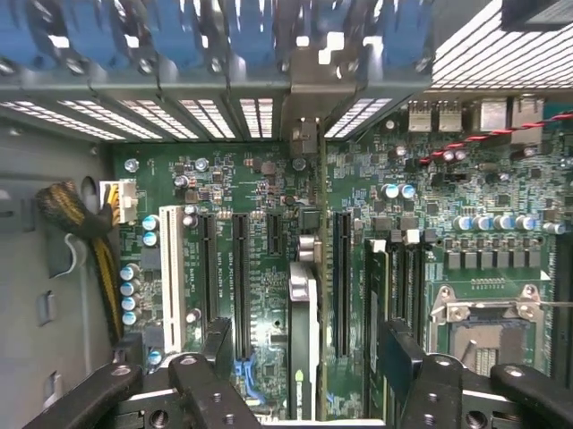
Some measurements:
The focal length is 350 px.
Find the green motherboard and give the pixel. Not visible? Then just say 'None'.

[268, 178]

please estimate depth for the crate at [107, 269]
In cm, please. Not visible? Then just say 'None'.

None

At which pixel can you see the metal processor socket, and how far away, in cm? Not visible? Then just say 'None'.

[483, 313], 22.4 cm

